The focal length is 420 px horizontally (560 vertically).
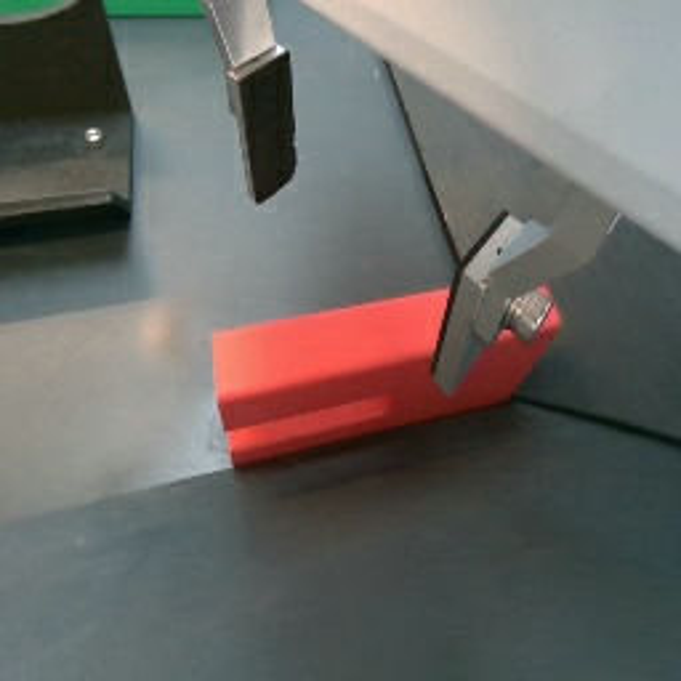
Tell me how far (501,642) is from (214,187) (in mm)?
259

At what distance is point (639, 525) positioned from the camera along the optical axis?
13.7 centimetres

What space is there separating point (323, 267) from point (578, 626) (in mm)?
195

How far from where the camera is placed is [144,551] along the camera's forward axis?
0.154m

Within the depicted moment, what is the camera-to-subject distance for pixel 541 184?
237 mm

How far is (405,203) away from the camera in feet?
0.968

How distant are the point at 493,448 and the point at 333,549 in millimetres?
87

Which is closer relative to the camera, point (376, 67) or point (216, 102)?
point (216, 102)

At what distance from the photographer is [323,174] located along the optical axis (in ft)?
0.984

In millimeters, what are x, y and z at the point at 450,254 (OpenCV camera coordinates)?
(79, -44, 278)

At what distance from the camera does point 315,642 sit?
114mm

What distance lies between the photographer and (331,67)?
0.355m

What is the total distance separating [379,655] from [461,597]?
0.029m

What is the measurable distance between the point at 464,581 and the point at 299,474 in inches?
3.20

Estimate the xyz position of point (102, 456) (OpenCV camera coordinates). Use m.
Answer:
(-0.115, 0.043, 0.205)

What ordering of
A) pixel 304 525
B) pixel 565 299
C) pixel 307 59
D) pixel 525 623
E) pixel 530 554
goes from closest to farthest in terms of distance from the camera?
pixel 525 623 < pixel 530 554 < pixel 304 525 < pixel 565 299 < pixel 307 59

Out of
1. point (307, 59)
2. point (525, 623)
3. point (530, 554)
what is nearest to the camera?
point (525, 623)

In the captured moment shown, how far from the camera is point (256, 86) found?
14.2cm

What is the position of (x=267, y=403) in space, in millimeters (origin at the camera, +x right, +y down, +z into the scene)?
(-26, 18, 163)

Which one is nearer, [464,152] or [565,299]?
[565,299]

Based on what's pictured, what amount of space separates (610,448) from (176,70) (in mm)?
355

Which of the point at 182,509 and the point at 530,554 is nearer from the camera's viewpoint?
the point at 530,554

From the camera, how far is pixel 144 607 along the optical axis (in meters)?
0.132
